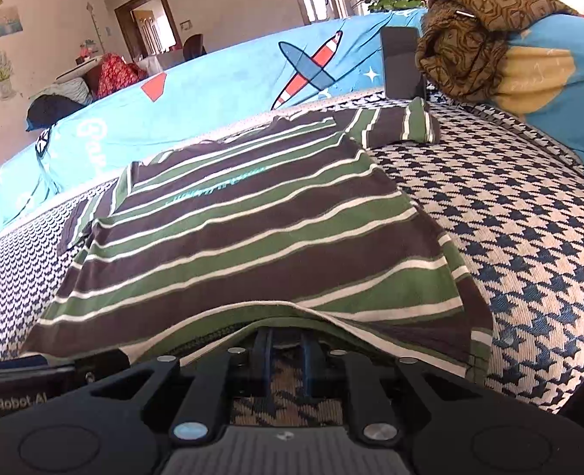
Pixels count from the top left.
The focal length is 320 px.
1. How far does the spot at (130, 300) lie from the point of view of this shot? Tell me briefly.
Depth: 24.7 centimeters.
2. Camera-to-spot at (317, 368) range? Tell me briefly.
Maybe 8.9 centimeters.
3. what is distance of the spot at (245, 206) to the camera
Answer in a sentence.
The spot at (245, 206) sits about 32.3 centimeters away.
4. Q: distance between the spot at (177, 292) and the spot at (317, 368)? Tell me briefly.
Just about 17.7 centimeters.
